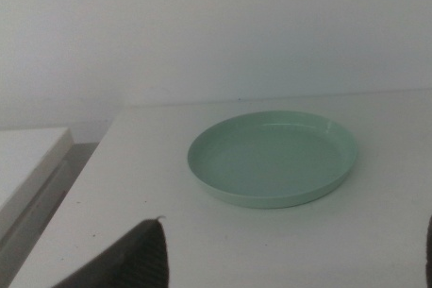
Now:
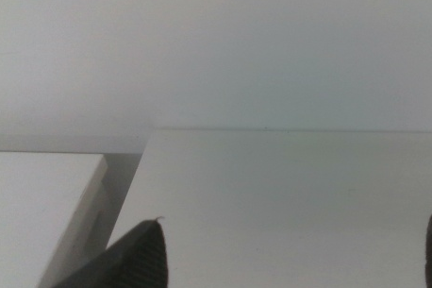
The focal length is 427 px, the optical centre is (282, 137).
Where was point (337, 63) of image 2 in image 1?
[298, 16]
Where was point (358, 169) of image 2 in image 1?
[329, 118]
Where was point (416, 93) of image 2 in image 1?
[378, 45]
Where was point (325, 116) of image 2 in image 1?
[292, 78]
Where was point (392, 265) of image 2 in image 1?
[372, 180]
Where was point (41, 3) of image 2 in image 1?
out of view
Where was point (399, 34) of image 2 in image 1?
out of view
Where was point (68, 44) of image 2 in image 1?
[28, 10]
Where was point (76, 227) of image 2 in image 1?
[25, 180]
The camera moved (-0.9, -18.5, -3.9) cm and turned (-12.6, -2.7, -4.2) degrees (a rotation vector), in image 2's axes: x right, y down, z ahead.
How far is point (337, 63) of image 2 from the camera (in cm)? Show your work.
In image 1: (298, 16)
Lens distortion: small
Without the rotation = (298, 16) rotated by (12.6, 2.7, 4.2) degrees = (334, -92)
Shift in y = -92 - 63 = -155 px
Pixels from centre = -92 - 137 = -229 px
Depth = (focal length × move down - pixels from centre × move ahead) / shift = (427 × (-18.5) - (-229) × (-3.9)) / (-155) = (-7899.5 - 893.1) / (-155) = -8792.6 / (-155) = 56.7 cm
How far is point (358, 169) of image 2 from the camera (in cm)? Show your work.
In image 1: (329, 118)
Lens distortion: small
Without the rotation = (329, 118) rotated by (12.6, 2.7, 4.2) degrees = (356, 25)
Shift in y = 25 - 169 = -144 px
Pixels from centre = 25 - 137 = -112 px
Depth = (focal length × move down - pixels from centre × move ahead) / shift = (427 × (-18.5) - (-112) × (-3.9)) / (-144) = (-7899.5 - 436.8) / (-144) = -8336.3 / (-144) = 57.9 cm
